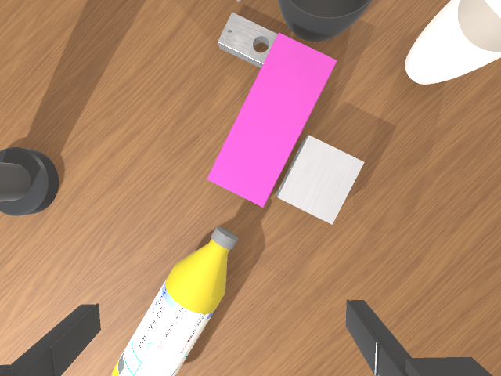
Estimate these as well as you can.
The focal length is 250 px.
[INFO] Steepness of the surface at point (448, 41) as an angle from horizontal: 89°
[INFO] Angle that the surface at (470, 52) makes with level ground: 90°
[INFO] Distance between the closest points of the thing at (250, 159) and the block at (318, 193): 1 centimeter
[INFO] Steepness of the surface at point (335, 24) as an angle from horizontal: 87°
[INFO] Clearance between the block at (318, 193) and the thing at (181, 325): 7 centimeters
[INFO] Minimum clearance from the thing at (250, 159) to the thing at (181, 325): 5 centimeters
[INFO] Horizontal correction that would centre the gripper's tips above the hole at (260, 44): 22 centimeters
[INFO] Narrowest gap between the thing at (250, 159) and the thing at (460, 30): 9 centimeters
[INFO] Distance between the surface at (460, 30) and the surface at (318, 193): 19 centimeters
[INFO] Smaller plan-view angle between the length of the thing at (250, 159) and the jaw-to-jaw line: 63°
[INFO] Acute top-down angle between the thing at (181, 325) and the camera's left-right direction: 59°
